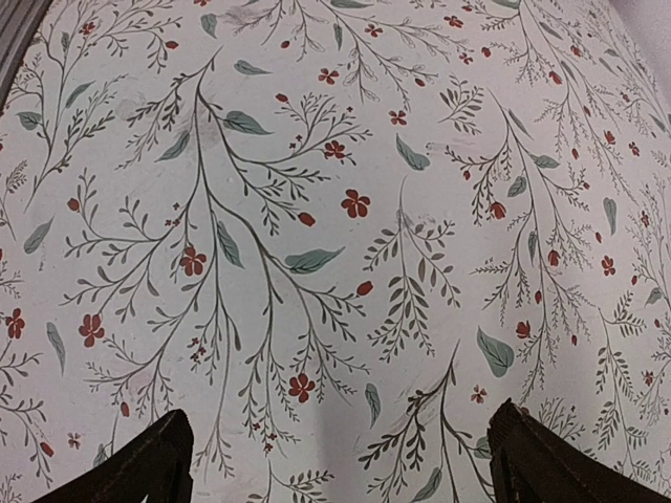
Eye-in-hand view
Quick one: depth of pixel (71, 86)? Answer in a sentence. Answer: From the viewpoint of this photo, pixel (71, 86) is 19.6 cm away.
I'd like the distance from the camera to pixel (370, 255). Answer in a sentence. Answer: Pixel (370, 255) is at a depth of 19.6 cm.
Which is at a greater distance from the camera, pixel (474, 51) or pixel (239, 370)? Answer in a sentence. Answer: Comparing how far pixel (474, 51) and pixel (239, 370) are from the camera, the farther is pixel (474, 51).
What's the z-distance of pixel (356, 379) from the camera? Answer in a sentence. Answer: The estimated depth of pixel (356, 379) from the camera is 18.0 cm.
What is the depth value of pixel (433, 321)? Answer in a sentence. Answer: Pixel (433, 321) is at a depth of 19.2 cm.
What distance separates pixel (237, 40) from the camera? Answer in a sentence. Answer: The depth of pixel (237, 40) is 21.9 cm.
